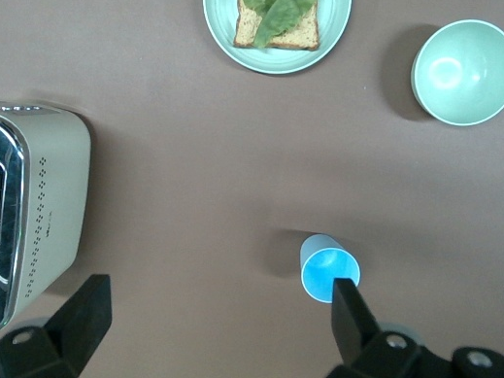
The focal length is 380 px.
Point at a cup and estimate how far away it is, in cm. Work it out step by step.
Position in the image: (325, 260)
Opposite edges: (302, 280), (346, 252)
Span in pixels = √((346 - 302)² + (280 - 252)²) = 52 px
Actual span ≈ 7.4 cm
Distance = focal length · actual span / span in pixels = 380 · 7.4 / 52 = 54.1 cm
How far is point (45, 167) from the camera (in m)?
0.419
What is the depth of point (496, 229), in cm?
56.8
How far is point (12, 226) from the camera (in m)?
0.389
